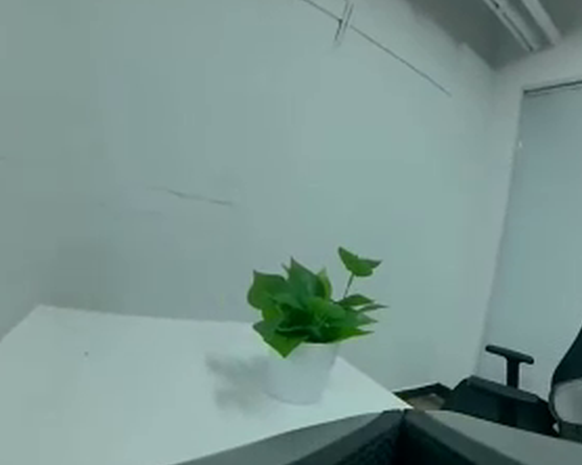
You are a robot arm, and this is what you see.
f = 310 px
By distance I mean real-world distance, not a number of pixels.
The segment joining the spot at pixel 256,254 and the spot at pixel 513,290 has a length of 1.6 metres.
From the viewpoint of this photo, the spot at pixel 509,302 is 1.6 metres away.
Relative to the camera, the spot at pixel 308,220 sits at a depth of 1.6 metres.
The depth of the spot at pixel 513,290 is 1.6 metres.
Comparing the spot at pixel 225,361 and the spot at pixel 340,216, the more distant object is the spot at pixel 340,216.
